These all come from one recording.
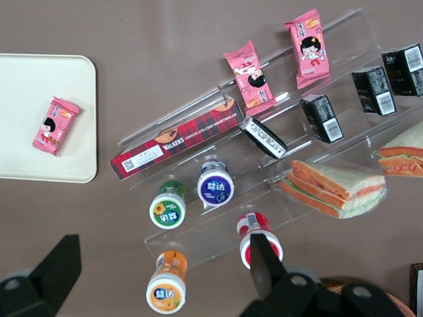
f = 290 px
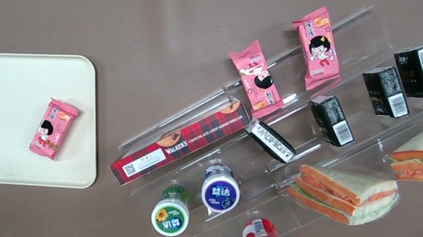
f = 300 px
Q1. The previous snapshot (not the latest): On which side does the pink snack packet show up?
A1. left

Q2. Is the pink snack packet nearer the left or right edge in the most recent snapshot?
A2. left

